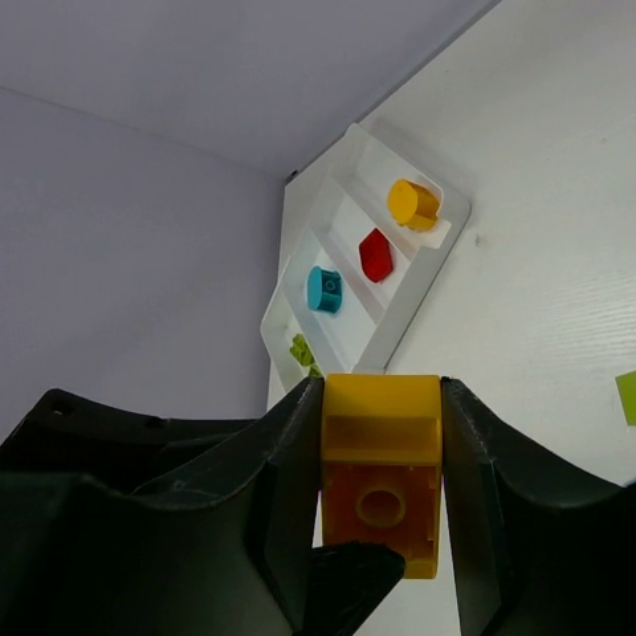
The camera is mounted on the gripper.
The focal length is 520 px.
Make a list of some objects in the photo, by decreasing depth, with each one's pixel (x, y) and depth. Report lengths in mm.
1. green toy piece: [300, 349], 735 mm
2. blue toy block: [323, 286], 682 mm
3. white divided tray: [371, 321], 623 mm
4. red toy block: [376, 263], 607 mm
5. yellow cylinder block: [412, 206], 541 mm

